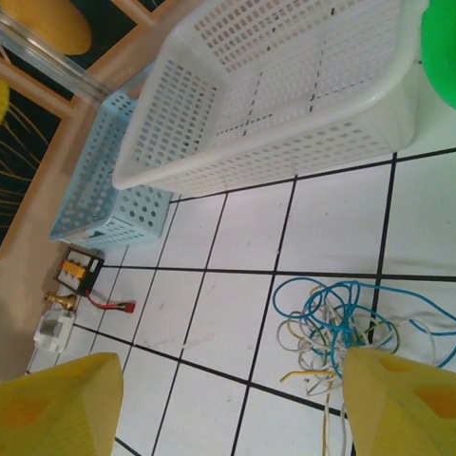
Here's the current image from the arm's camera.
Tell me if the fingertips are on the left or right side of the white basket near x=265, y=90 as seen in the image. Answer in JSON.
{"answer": "left"}
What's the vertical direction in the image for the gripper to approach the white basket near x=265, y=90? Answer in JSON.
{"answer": "up"}
